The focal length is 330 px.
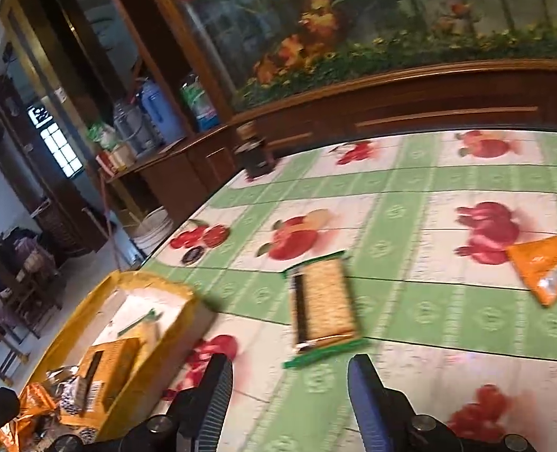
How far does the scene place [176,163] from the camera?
150.2cm

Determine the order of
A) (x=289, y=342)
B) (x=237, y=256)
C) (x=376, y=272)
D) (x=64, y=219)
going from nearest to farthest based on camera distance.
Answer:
1. (x=289, y=342)
2. (x=376, y=272)
3. (x=237, y=256)
4. (x=64, y=219)

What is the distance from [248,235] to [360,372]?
328 mm

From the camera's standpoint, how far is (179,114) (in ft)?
4.930

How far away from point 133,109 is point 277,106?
82.6 centimetres

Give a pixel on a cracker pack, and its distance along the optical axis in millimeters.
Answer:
(323, 305), 232 millimeters

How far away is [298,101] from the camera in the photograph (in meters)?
1.191

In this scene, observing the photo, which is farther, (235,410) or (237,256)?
(237,256)

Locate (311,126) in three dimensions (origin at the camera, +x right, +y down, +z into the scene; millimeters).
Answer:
(126, -397, 1253)

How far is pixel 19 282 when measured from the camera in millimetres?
2339

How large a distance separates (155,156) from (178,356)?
146.7 cm

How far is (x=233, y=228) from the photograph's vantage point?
0.445 m

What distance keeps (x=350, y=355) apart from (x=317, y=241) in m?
0.148

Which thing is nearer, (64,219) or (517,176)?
(517,176)

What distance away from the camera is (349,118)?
1152 mm

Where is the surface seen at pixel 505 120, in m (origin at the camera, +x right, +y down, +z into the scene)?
(0.737, -0.386, 0.849)

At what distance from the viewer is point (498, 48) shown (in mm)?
761

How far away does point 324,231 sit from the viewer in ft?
1.142
